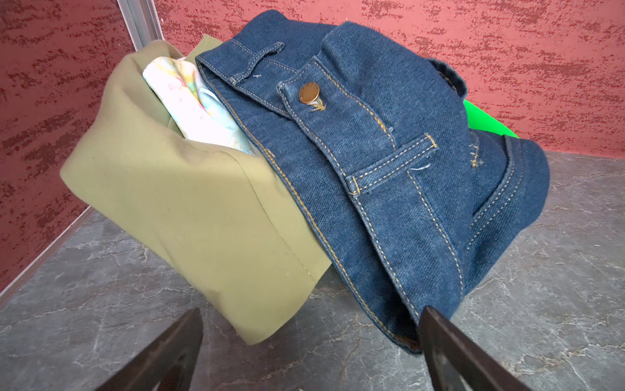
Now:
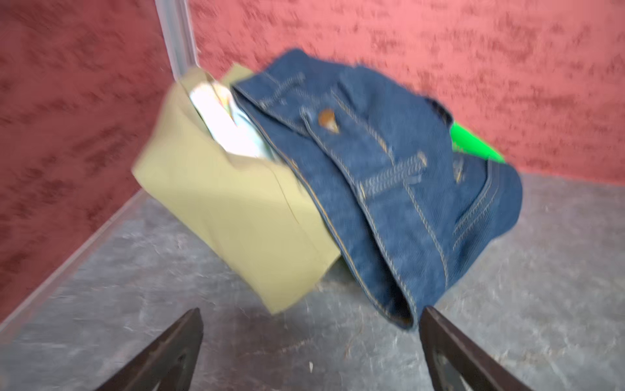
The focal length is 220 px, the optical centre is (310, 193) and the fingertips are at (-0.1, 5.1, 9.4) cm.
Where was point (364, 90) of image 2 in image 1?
[355, 55]
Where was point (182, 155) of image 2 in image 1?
[119, 147]
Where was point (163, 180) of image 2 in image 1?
[96, 179]
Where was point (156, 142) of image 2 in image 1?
[90, 132]
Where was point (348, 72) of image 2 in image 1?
[335, 33]
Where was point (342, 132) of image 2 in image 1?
[329, 110]
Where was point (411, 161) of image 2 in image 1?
[418, 143]
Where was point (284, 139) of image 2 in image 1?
[259, 123]
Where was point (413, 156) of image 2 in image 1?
[419, 137]
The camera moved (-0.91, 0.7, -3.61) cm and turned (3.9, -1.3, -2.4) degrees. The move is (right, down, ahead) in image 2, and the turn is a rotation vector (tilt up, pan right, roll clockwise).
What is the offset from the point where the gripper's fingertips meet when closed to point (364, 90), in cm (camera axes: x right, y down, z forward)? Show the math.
In image 1: (355, 55)
Lens distortion: small
Corrected for the turn = (355, 55) rotated by (-3.9, 1.3, 2.4) degrees = (364, 76)
Parallax in y = 76 − 90 = -14 px
Pixels from centre = 76 − 193 = -117 px
Depth = (focal length × move down − pixels from centre × move ahead) ÷ parallax = (220 × 0.7 − (-117) × (-3.61)) ÷ (-14) = (154 − 422.37) ÷ (-14) = -268.37 ÷ (-14) = 19.2 cm
Right of the camera ≈ 4.7 cm
Down from the camera ≈ -8.4 cm
From the fingertips = (right, down, depth) − fingertips = (4.7, -8.4, 19.2) − (-0.1, 5.1, 9.4) = (4.8, -13.5, 9.8) cm
Would closing now pinch that exact spot? no
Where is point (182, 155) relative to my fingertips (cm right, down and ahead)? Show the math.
In image 1: (119, 147)
Lens distortion: small
Corrected for the turn = (119, 147) rotated by (-3.9, 1.3, 2.4) degrees = (132, 156)
Parallax in x = 132 − 182 = -50 px
Pixels from centre = 132 − 310 = -178 px
Depth = (focal length × move right − pixels from centre × move ahead) ÷ parallax = (220 × (-0.91) − (-178) × (-3.61)) ÷ (-50) = (-200.2 − 642.58) ÷ (-50) = -842.78 ÷ (-50) = 16.9 cm
Right of the camera = (x − centre x) × depth ÷ focal length = (182 − 310) × 16.9 ÷ 220 = -9.8 cm
Down from the camera = (y − centre y) × depth ÷ focal length = (155 − 193) × 16.9 ÷ 220 = -2.9 cm
From the fingertips = (right, down, depth) − fingertips = (-9.8, -2.9, 16.9) − (-0.1, 5.1, 9.4) = (-9.7, -8.0, 7.5) cm
Would closing now pinch that exact spot? no
